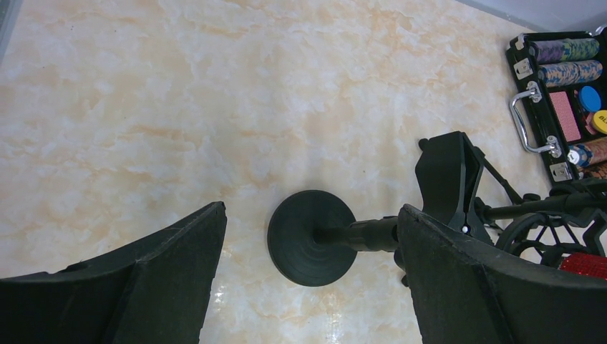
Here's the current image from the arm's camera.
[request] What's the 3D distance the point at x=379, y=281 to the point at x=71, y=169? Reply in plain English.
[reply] The direct distance between the point at x=379, y=281 and the point at x=71, y=169 works out to 359 mm.
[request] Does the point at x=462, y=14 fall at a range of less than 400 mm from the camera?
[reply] No
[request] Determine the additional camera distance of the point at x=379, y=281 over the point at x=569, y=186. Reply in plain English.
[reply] From the camera, the point at x=379, y=281 is more distant than the point at x=569, y=186 by 99 mm.
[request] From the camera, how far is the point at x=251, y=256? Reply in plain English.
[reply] Looking through the camera, the point at x=251, y=256 is about 339 mm away.
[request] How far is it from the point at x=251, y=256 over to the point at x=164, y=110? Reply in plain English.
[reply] The distance from the point at x=251, y=256 to the point at x=164, y=110 is 187 mm.
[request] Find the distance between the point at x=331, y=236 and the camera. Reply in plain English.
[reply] The point at x=331, y=236 lies at roughly 316 mm from the camera.
